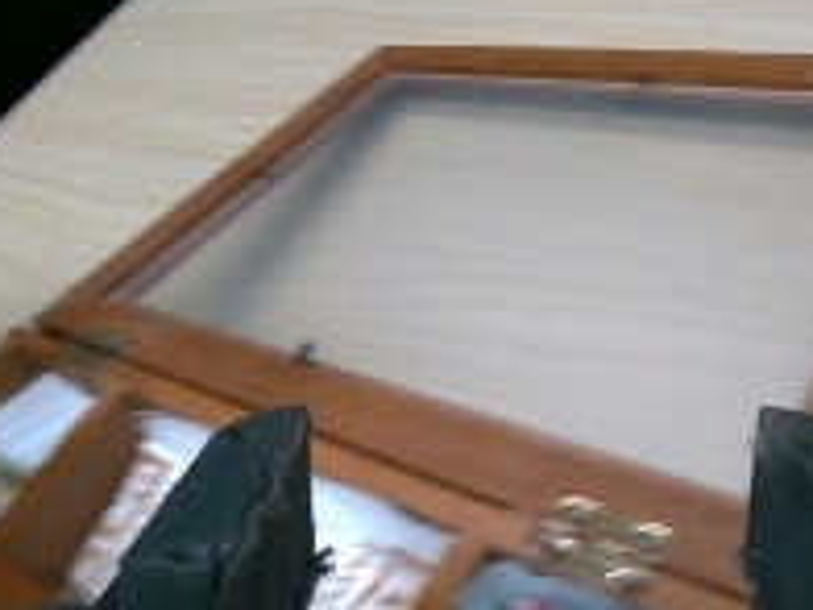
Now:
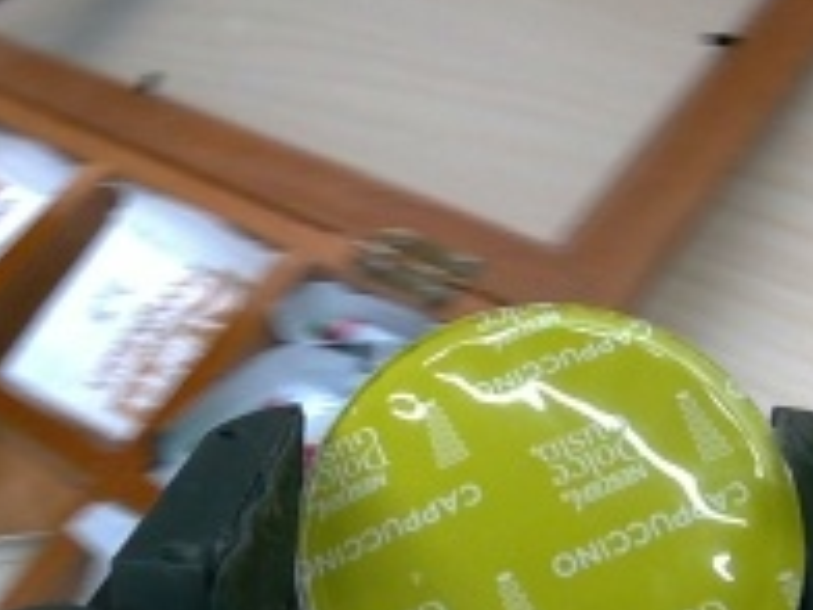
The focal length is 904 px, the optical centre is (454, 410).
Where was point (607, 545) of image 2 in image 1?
out of view
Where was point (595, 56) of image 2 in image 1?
[752, 252]
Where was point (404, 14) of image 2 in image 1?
[546, 232]
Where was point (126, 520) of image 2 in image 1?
out of view
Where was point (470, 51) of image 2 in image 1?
[619, 263]
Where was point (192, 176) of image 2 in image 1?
[356, 452]
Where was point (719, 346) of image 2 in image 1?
out of view
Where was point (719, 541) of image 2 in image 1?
out of view
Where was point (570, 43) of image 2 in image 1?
[723, 242]
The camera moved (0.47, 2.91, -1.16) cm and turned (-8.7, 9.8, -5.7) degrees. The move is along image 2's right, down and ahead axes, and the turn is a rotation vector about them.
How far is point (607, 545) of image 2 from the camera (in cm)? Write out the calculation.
In image 1: out of view, so can't triangulate
Depth by eye ~ 8.5 cm
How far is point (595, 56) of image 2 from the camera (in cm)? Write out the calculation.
In image 1: (752, 252)
Lens distortion: small
Corrected for the turn = (752, 252) rotated by (8.7, -9.8, 5.7) degrees = (616, 139)
Parallax in y = 139 - 56 = 83 px
Pixels from centre = 139 - 410 = -271 px
Depth = (focal length * move down - pixels from centre * move ahead) / parallax = (904 * 2.91 - (-271) * (-1.16)) / 83 = (2630.64 - 314.36) / 83 = 2316.28 / 83 = 27.9 cm
